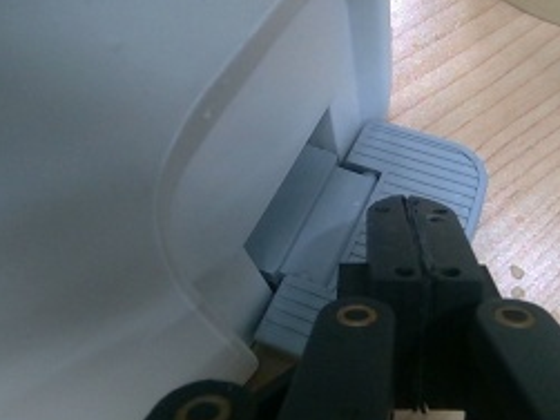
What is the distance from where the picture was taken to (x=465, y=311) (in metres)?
0.072

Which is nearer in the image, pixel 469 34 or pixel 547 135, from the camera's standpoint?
pixel 547 135

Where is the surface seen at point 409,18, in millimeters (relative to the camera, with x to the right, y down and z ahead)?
(48, -70, 173)

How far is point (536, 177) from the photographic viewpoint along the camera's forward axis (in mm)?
127

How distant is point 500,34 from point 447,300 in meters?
0.126

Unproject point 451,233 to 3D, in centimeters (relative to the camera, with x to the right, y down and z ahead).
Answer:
(3.1, 0.4, 8.5)

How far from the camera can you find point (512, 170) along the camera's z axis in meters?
0.130

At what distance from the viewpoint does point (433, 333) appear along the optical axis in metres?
0.074

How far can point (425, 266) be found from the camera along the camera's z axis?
3.02 inches

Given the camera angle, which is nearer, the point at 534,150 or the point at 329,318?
the point at 329,318

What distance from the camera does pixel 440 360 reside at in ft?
0.246

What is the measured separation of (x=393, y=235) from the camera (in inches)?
3.38

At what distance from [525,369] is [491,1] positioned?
15.8cm

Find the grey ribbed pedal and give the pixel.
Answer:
[431, 164]

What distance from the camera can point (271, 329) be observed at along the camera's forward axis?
0.305 ft

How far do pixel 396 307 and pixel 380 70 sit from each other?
6.8 centimetres

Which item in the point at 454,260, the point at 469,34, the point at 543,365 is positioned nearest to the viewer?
the point at 543,365
